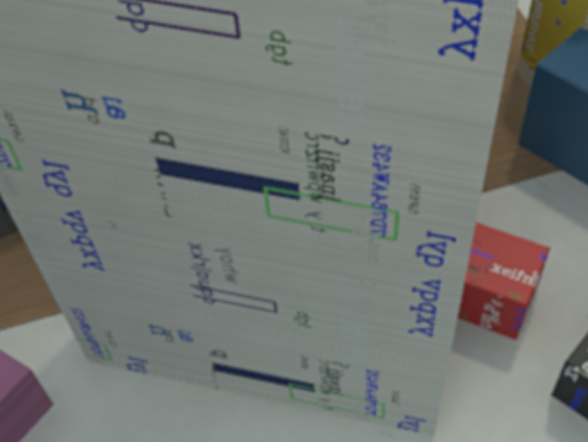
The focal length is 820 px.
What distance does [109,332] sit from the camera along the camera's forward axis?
0.424 metres

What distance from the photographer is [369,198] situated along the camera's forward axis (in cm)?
28.8

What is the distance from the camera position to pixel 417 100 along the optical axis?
0.248 meters

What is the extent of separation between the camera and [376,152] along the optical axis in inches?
10.62

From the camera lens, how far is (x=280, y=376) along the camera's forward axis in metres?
0.412

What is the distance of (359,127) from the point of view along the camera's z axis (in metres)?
0.263
